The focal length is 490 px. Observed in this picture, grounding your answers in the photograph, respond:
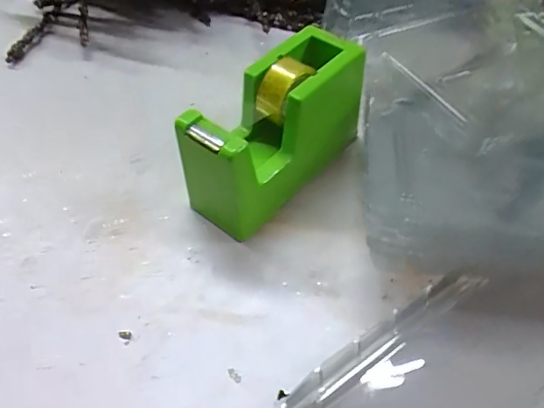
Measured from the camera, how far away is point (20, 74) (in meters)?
0.447

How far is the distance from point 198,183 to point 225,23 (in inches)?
9.16

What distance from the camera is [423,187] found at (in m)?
0.282

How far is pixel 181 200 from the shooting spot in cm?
34.4

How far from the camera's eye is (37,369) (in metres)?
0.267

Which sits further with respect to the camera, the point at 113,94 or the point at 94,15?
the point at 94,15

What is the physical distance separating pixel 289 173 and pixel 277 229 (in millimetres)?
37

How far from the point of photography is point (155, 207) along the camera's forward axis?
0.338 metres

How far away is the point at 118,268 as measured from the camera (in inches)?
12.09

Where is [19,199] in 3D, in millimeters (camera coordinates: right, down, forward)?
(-178, -3, 348)

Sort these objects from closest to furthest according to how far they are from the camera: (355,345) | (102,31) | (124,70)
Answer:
1. (355,345)
2. (124,70)
3. (102,31)

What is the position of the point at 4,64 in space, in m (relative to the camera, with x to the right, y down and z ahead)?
(-0.245, -0.128, 0.451)

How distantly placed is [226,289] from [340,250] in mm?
76

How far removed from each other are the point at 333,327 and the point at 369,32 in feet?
0.745

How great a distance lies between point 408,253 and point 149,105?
29.4 cm

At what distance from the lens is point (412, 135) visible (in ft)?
1.069

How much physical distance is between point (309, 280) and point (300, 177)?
0.072 meters

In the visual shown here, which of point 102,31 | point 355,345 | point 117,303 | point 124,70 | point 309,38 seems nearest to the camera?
point 355,345

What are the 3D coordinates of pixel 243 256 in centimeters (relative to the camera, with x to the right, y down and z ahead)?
(-1.8, 3.3, 31.3)

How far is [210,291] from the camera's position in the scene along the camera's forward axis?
0.296 meters

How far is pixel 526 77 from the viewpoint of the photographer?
479 millimetres

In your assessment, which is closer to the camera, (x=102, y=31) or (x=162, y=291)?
(x=162, y=291)
